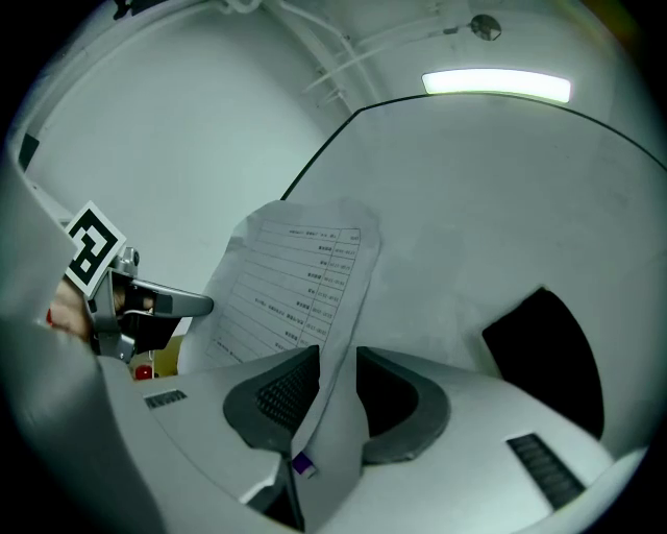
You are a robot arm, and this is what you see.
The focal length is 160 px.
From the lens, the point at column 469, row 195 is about 95 mm away.
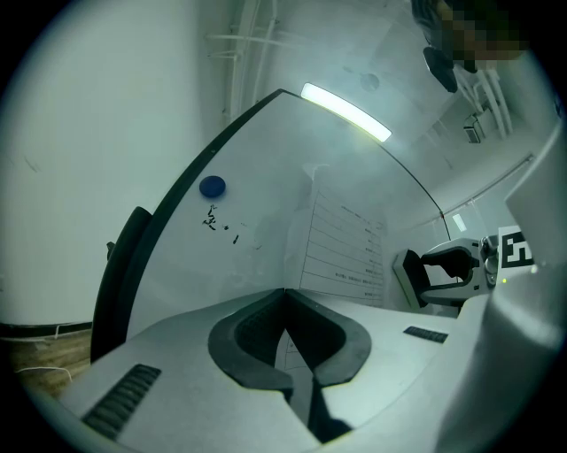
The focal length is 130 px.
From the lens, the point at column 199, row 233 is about 123 mm away.
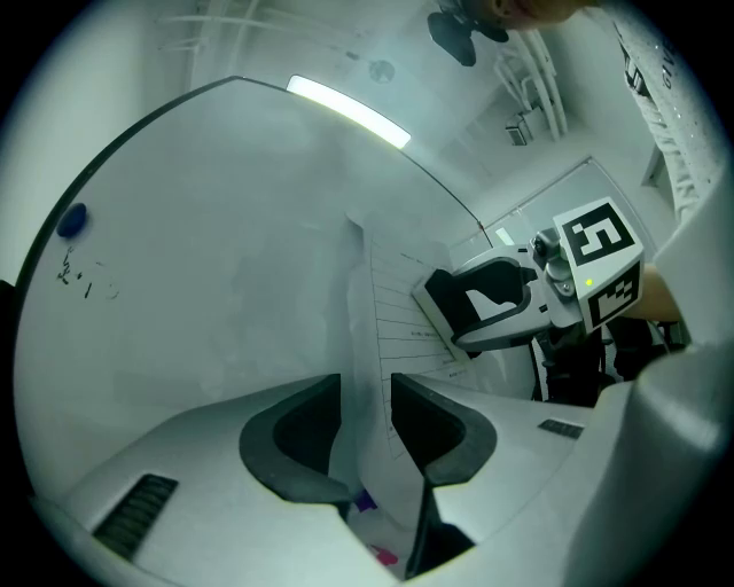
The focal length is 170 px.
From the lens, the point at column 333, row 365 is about 118 mm away.
